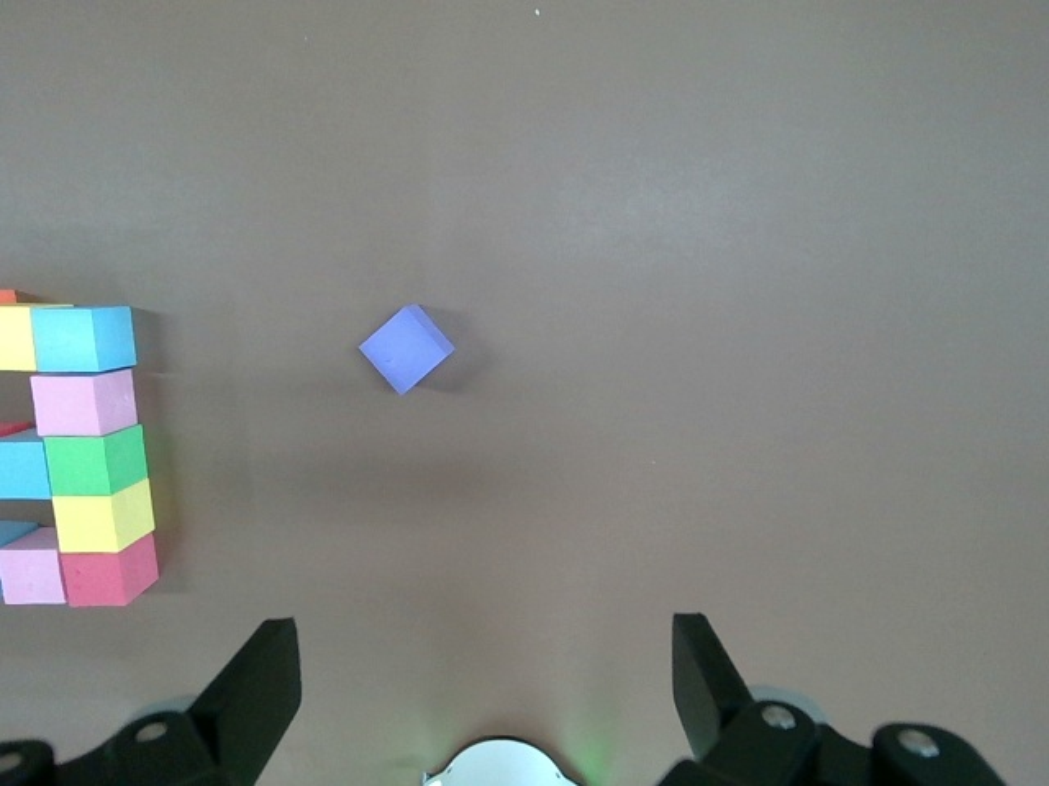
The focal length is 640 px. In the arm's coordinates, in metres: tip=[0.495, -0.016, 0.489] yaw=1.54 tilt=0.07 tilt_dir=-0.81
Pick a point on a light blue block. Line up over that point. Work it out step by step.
Light blue block: at (410, 344)
Where the gripper would land: (538, 372)
Offset right in the picture ≈ -0.116 m
Offset up in the picture ≈ 0.035 m
Picture right, in the arm's axes = (cos(yaw), sin(yaw)) = (cos(1.54), sin(1.54)) = (0.031, 1.000)
Picture up, in the arm's axes = (-sin(yaw), cos(yaw)) = (-1.000, 0.031)
Move = offset right × picture right + offset up × picture up = -0.116 × (0.031, 1.000) + 0.035 × (-1.000, 0.031) = (-0.039, -0.115) m
Target = tip + move = (0.495, -0.016) + (-0.039, -0.115) = (0.456, -0.131) m
Length of the move = √((-0.039)² + (-0.115)²) = 0.121 m
Lined up before the move (within 0.02 m)? 0.121 ≥ 0.02, so no
